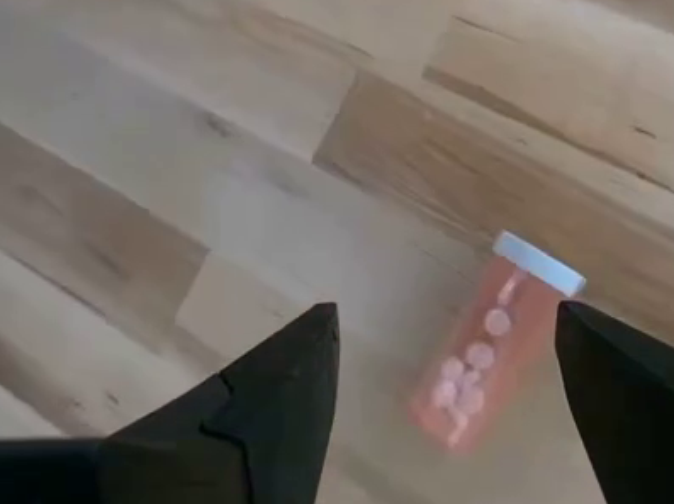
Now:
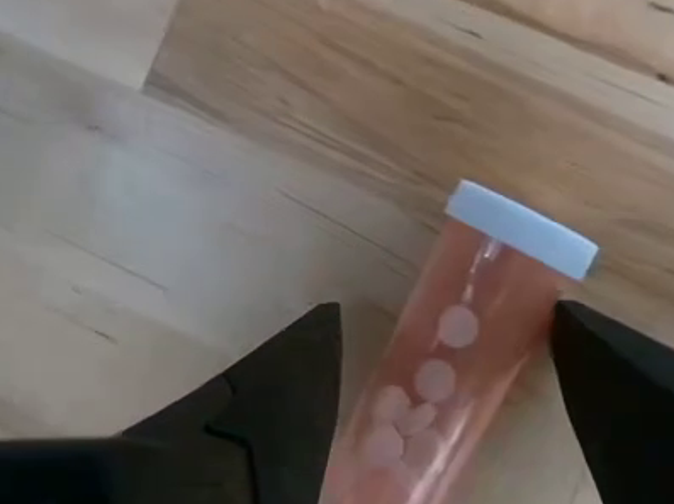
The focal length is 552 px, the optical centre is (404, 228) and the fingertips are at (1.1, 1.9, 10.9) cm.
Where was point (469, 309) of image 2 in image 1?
[504, 312]
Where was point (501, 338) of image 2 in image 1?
[525, 331]
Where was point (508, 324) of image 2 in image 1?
[530, 323]
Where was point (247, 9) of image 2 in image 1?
[380, 117]
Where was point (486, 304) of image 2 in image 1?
[516, 309]
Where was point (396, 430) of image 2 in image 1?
[454, 384]
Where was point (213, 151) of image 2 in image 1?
[354, 205]
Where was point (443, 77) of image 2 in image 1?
[501, 167]
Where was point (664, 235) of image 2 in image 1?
[639, 276]
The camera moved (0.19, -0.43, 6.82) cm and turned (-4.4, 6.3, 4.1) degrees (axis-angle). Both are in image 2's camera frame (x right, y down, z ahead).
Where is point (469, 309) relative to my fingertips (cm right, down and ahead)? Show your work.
In image 1: (504, 312)
Lens distortion: small
Corrected for the turn = (504, 312) rotated by (4.4, -6.3, -4.1) degrees = (446, 263)
Shift in y = 263 - 309 = -46 px
Pixels from centre = 263 - 228 = 35 px
Depth = (focal length * move down - pixels from centre * move ahead) / shift = (552 * (-0.43) - 35 * 6.82) / (-46) = (-237.36 - 238.7) / (-46) = -476.06 / (-46) = 10.3 cm
Right of the camera = (x - centre x) * depth / focal length = (469 - 404) * 10.3 / 552 = 1.2 cm
Down from the camera = (y - centre y) * depth / focal length = (309 - 228) * 10.3 / 552 = 1.5 cm
From the fingertips = (right, down, depth) - fingertips = (1.2, 1.5, 10.3) - (1.1, 1.9, 10.9) = (0.1, -0.4, -0.6) cm
Would the fingertips close on that exact spot? yes
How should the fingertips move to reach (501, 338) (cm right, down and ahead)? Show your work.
In image 1: (525, 331)
Lens distortion: small
Corrected for the turn = (525, 331) rotated by (4.4, -6.3, -4.1) degrees = (467, 280)
Shift in y = 280 - 338 = -58 px
Pixels from centre = 280 - 228 = 52 px
Depth = (focal length * move down - pixels from centre * move ahead) / shift = (552 * (-0.43) - 52 * 6.82) / (-58) = (-237.36 - 354.64) / (-58) = -592 / (-58) = 10.2 cm
Right of the camera = (x - centre x) * depth / focal length = (501 - 404) * 10.2 / 552 = 1.8 cm
Down from the camera = (y - centre y) * depth / focal length = (338 - 228) * 10.2 / 552 = 2.0 cm
From the fingertips = (right, down, depth) - fingertips = (1.8, 2.0, 10.2) - (1.1, 1.9, 10.9) = (0.7, 0.1, -0.7) cm
Would the fingertips close on that exact spot? yes
